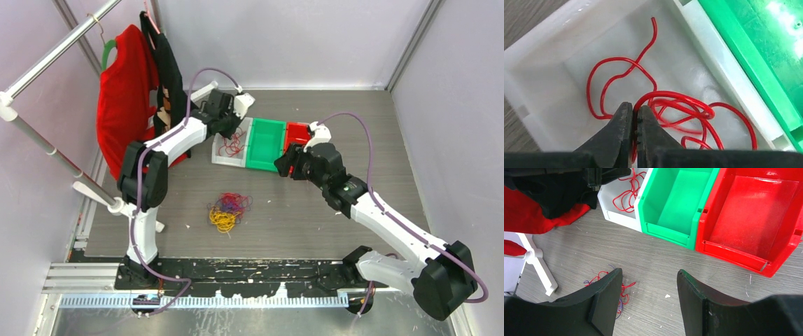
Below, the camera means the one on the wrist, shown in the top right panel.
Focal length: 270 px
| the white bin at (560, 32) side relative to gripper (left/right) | Left. |
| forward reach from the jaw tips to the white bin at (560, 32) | 3.4 centimeters. |
